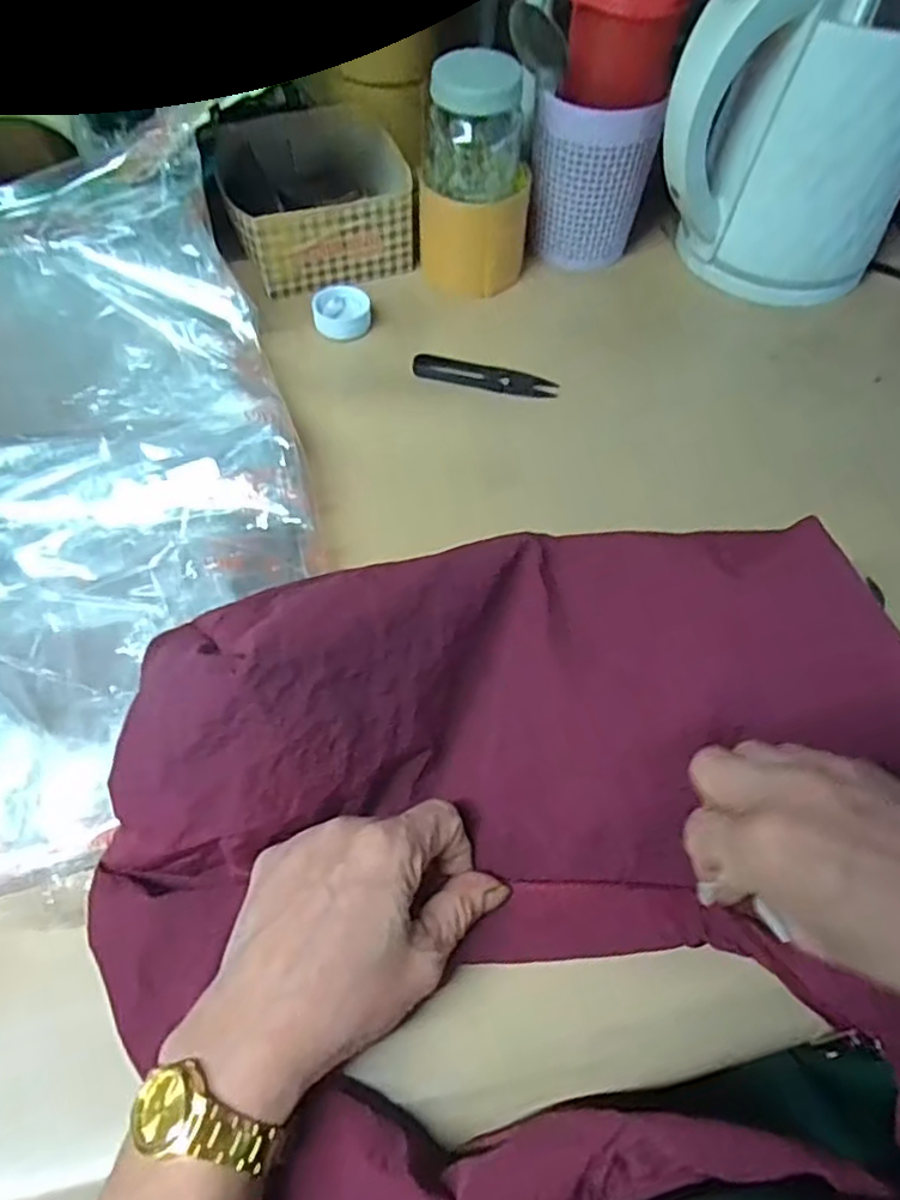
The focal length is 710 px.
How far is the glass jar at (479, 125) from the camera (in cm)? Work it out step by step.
Edge pixels: (479, 47), (467, 203)
Actual span ≈ 10.9 cm
Span in the image = √((479 - 467)² + (203 - 47)²) = 156 px
Depth = focal length × actual span / span in the image = 710 × 10.9 / 156 = 49.6 cm
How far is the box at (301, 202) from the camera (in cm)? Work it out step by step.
Edge pixels: (218, 192), (416, 192)
Actual span ≈ 15.8 cm
Span in the image = 416 - 218 = 198 px
Depth = focal length × actual span / span in the image = 710 × 15.8 / 198 = 56.7 cm
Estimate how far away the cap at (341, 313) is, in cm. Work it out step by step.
Edge pixels: (311, 313), (373, 313)
Actual span ≈ 4.5 cm
Span in the image = 373 - 311 = 62 px
Depth = focal length × actual span / span in the image = 710 × 4.5 / 62 = 51.5 cm
